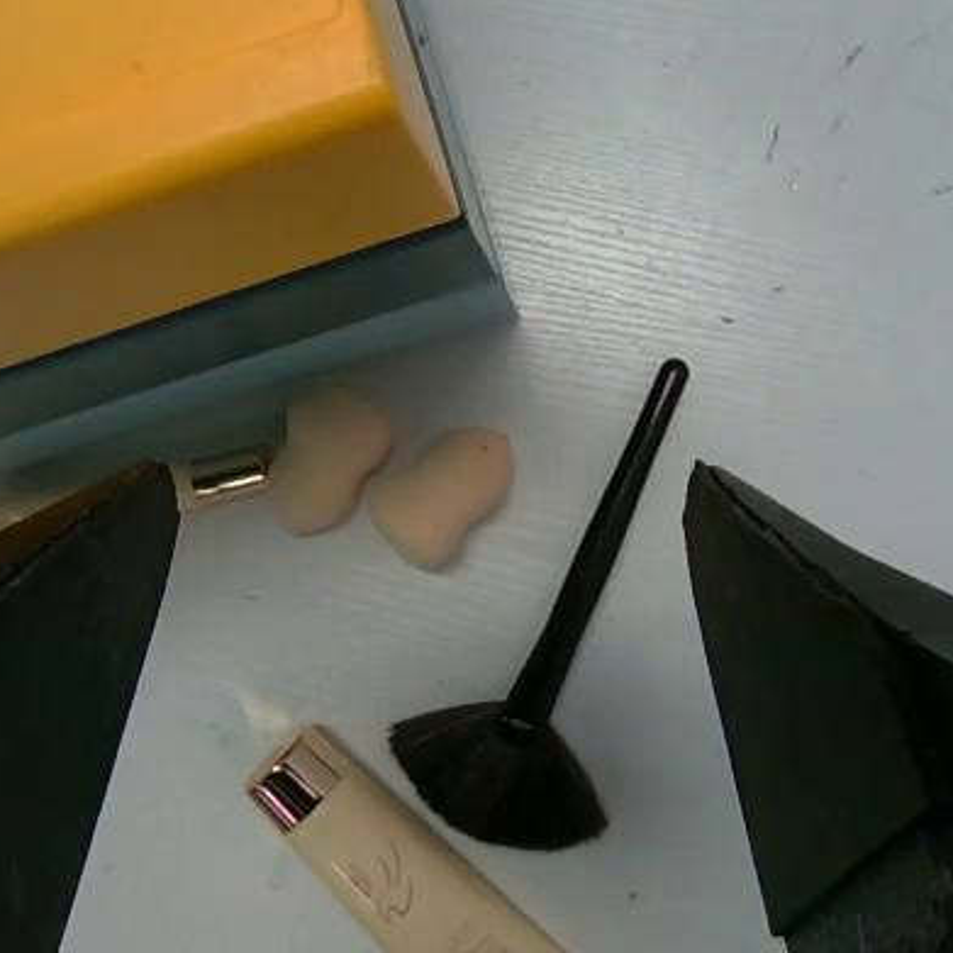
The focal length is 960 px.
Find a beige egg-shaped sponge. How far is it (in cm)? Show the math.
Pixel: (427, 508)
Edges: (392, 543), (501, 434)
Apparent size = sqrt((501 - 392)^2 + (543 - 434)^2) = 154 px
Actual size ≈ 5.5 cm
Depth = focal length * actual size / apparent size = 960 * 5.5 / 154 = 34.3 cm
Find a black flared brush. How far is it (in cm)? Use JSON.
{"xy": [493, 768], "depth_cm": 34.6}
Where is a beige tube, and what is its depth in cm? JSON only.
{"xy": [396, 873], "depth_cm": 33.5}
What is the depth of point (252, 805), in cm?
36.5
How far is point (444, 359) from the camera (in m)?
0.36
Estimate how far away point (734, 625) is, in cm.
12.5
